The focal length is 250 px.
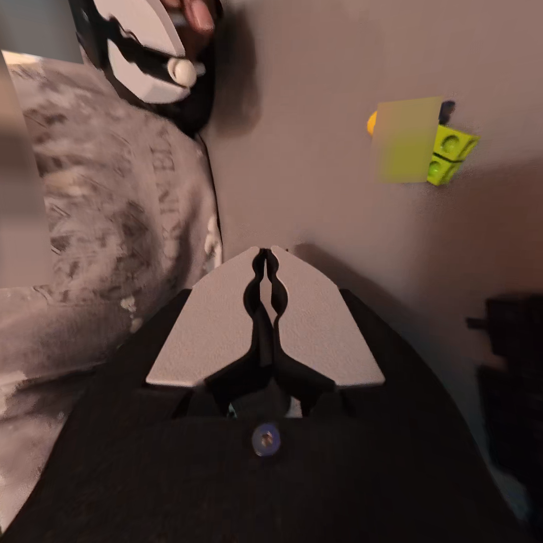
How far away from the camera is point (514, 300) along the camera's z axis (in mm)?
75

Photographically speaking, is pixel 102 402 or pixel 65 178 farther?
pixel 65 178

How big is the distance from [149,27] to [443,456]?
217 millimetres

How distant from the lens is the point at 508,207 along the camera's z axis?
74 millimetres

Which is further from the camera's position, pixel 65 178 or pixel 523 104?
pixel 65 178

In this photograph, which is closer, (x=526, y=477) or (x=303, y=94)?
(x=526, y=477)

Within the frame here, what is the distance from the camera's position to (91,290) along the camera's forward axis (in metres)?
0.279

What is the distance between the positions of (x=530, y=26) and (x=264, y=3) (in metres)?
0.182

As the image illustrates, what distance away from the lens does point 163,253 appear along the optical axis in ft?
1.071

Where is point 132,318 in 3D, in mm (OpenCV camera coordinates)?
(-176, 58, 310)

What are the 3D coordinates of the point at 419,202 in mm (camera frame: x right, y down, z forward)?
(56, -27, 96)

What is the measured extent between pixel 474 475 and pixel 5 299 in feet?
1.200

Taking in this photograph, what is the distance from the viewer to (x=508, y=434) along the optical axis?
77 mm

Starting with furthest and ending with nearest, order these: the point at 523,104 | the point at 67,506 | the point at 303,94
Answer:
the point at 303,94 > the point at 523,104 > the point at 67,506

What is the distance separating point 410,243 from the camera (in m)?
0.102

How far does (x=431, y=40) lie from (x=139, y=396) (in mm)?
142

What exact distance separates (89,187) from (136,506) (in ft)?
1.168

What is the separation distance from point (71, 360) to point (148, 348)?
0.288 meters

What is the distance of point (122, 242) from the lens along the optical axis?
11.95 inches

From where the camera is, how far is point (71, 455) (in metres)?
0.051

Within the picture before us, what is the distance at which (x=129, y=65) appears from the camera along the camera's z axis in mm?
162

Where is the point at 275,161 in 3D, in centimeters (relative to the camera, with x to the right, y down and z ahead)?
(0.2, -8.5, 18.8)

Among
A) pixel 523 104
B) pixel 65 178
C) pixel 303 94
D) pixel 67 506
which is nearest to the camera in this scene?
pixel 67 506
